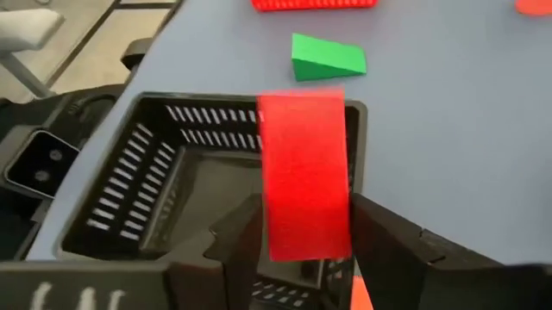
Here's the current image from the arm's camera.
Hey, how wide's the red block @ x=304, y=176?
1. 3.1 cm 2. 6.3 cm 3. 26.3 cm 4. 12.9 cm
1
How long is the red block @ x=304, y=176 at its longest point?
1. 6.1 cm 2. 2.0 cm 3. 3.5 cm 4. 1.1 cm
1
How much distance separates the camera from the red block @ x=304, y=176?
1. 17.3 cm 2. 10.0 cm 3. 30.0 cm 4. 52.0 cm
2
